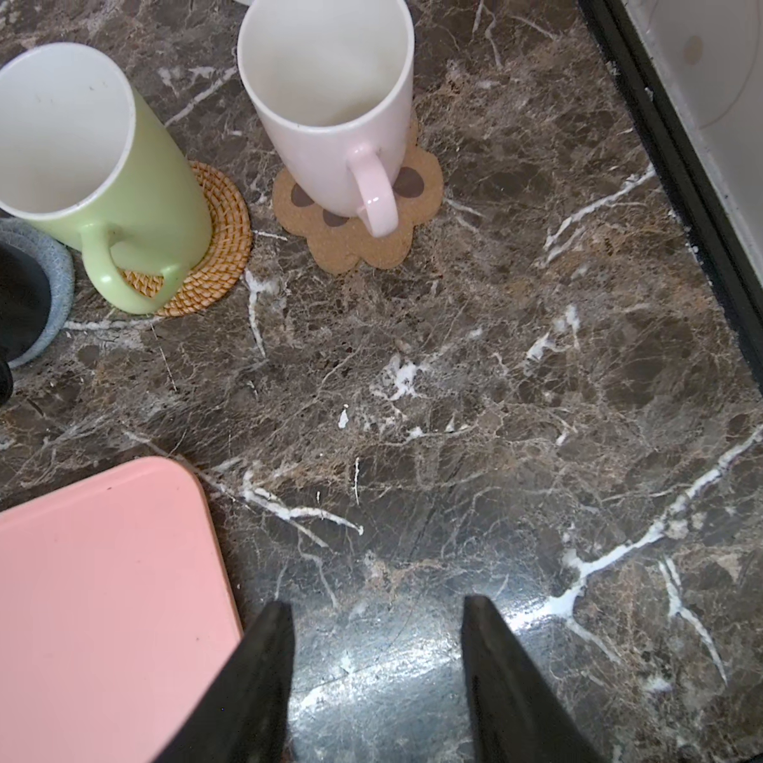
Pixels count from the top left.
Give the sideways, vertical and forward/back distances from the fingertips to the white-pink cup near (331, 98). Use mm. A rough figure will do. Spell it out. Thirty millimetres to the left, then one hundred fourteen millimetres up, then two hundred thirty-six millimetres forward
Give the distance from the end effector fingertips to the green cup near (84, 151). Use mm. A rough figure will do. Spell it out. Two hundred eighty-six millimetres
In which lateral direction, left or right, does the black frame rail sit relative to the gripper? Right
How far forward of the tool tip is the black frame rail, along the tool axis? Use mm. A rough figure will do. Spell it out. Two hundred fifteen millimetres
